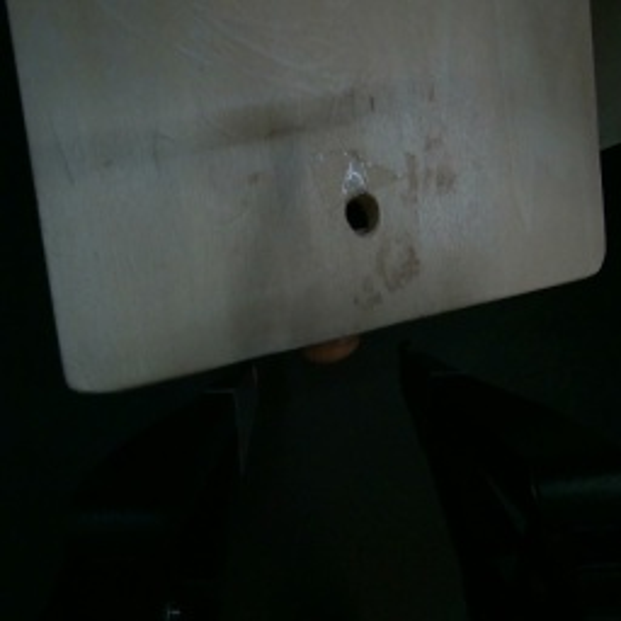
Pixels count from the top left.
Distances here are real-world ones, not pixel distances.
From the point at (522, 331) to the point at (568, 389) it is 51 mm.
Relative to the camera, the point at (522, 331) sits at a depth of 264 mm.
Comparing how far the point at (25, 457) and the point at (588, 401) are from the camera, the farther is the point at (588, 401).
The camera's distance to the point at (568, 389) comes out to 273 mm.
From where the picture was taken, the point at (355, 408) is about 235 mm away.
